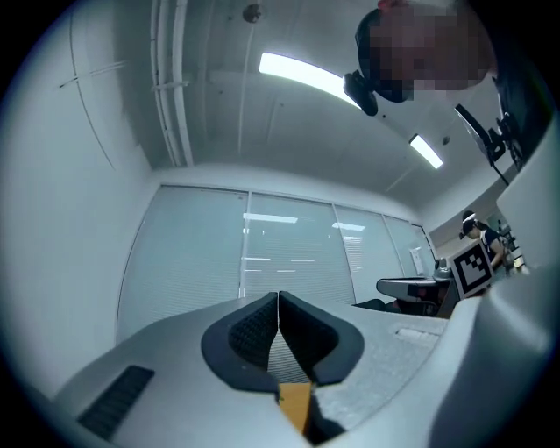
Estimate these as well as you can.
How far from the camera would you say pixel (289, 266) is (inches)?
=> 47.3 in
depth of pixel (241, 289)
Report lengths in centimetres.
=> 98.9 cm
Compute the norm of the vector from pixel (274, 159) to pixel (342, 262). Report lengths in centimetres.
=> 182.0 cm
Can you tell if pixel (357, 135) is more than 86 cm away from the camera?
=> yes
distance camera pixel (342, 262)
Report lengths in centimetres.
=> 136.1 cm
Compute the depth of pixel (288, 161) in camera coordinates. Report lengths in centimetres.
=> 210.6 cm
